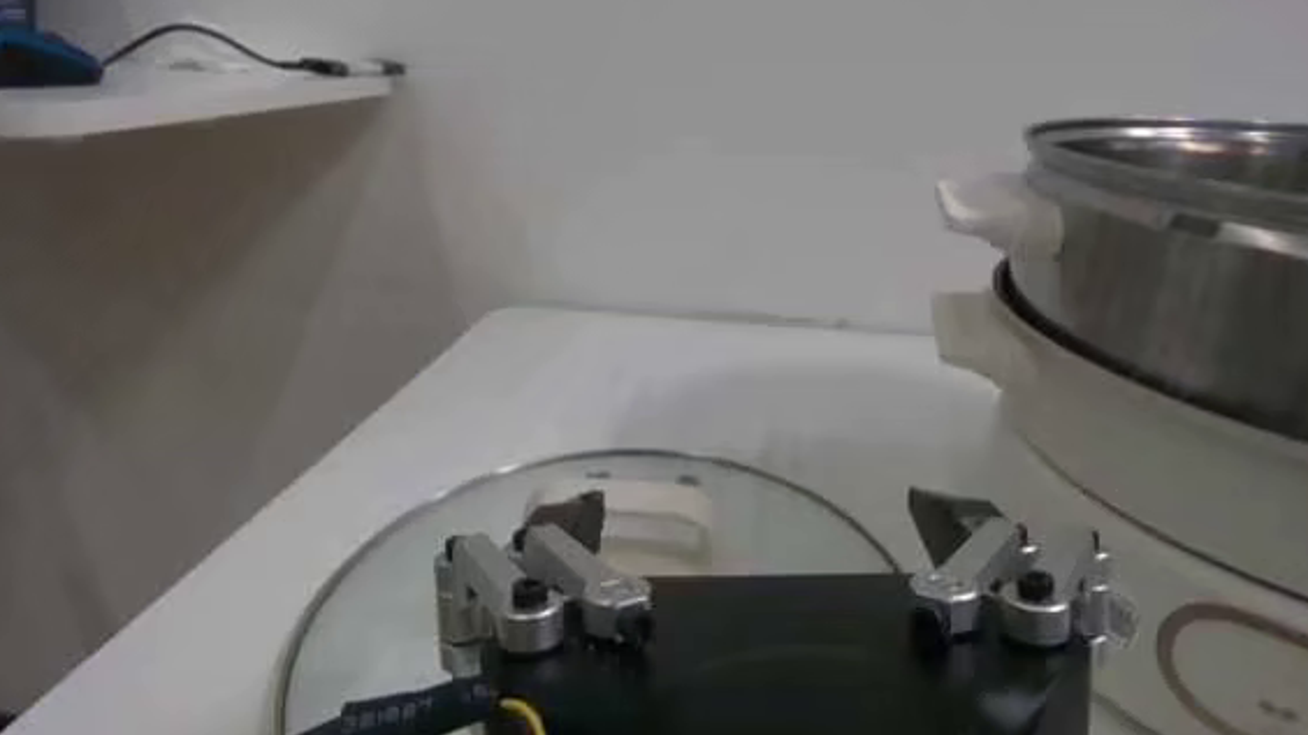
Test: the white handle located at (993, 209) width greater than 30 millimeters? Reply YES or NO.
=> YES
Between the white handle located at (993, 209) and the lid located at (708, 518), how far is it?
=> Around 175 millimeters.
